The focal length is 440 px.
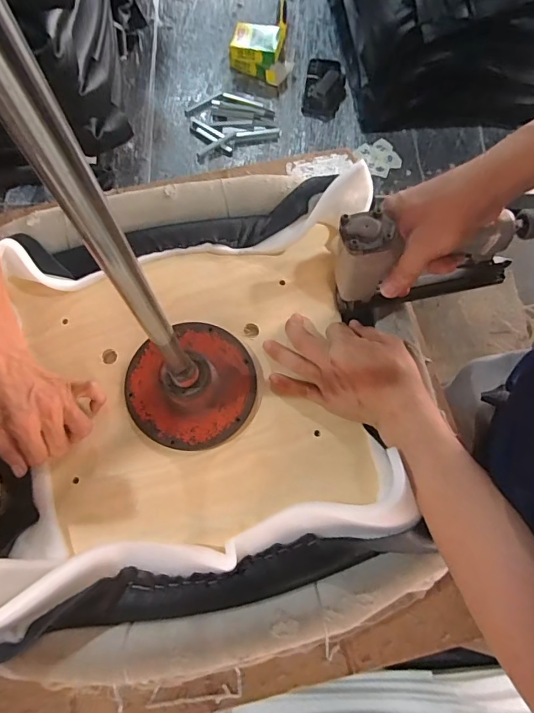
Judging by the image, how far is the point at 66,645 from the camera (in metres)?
0.398

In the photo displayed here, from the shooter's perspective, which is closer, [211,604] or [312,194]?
[211,604]

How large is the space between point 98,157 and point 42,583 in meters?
0.872

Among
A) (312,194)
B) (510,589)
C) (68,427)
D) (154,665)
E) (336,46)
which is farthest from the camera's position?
(336,46)

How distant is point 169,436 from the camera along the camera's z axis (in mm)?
472

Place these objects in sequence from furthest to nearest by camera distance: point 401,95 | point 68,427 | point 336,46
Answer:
point 336,46 > point 401,95 > point 68,427

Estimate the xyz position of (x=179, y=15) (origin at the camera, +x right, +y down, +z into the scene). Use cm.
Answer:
(-22.8, -86.7, 116.3)

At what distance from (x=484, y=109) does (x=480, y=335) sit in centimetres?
64.3

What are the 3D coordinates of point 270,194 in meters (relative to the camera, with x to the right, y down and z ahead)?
(0.002, -0.201, 0.568)

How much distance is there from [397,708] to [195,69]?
1613 mm

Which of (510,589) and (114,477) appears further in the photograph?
(114,477)

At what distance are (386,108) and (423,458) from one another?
875mm

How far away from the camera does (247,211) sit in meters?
0.576

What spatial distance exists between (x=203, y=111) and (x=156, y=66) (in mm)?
208

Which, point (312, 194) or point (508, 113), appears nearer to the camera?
point (312, 194)

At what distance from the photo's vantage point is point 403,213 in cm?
41.6

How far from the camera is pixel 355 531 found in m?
0.425

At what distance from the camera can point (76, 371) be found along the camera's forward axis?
507 mm

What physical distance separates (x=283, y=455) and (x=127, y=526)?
7.03 inches

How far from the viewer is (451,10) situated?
0.812 meters

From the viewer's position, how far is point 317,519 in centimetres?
42.2

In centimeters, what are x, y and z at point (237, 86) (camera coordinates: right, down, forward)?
(-7.5, -64.8, 109.8)

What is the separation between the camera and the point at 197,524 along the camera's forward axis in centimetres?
44.7
